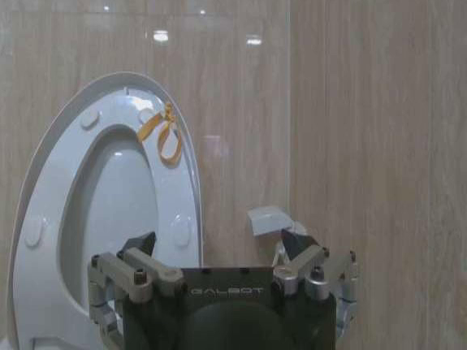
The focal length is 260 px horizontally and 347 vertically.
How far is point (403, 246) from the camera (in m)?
0.356
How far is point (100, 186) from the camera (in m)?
0.606
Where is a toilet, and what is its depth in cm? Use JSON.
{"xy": [101, 187], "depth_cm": 60.5}
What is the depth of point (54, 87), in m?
0.851
